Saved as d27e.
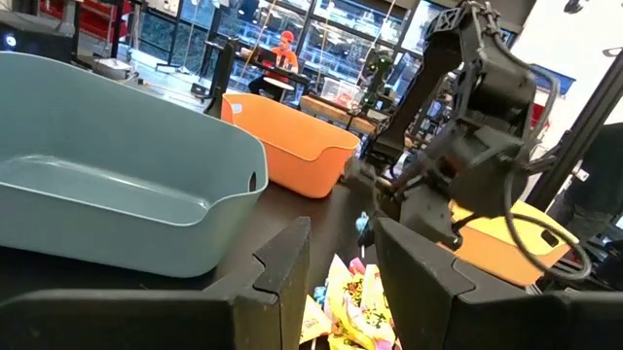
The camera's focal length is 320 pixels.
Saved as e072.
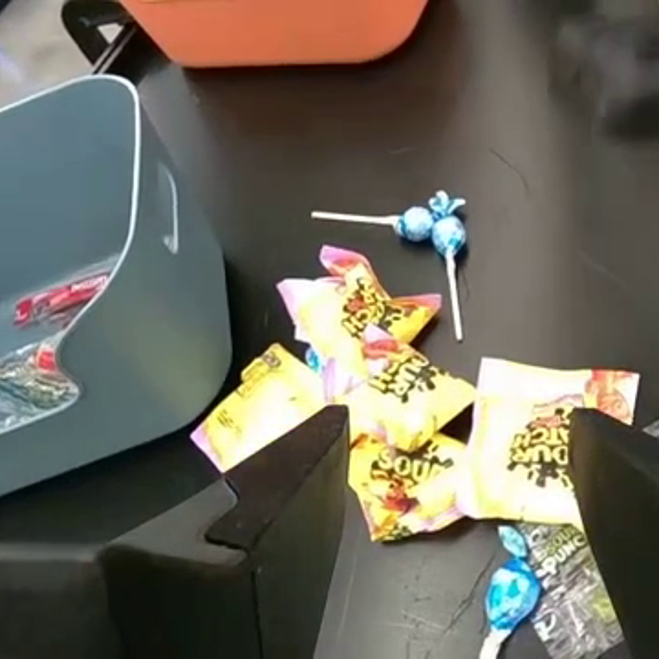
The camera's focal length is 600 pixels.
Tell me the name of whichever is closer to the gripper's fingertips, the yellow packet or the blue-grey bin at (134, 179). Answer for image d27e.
The yellow packet
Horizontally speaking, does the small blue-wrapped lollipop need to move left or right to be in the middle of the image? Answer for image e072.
Left
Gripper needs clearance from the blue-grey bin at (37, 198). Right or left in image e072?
Right
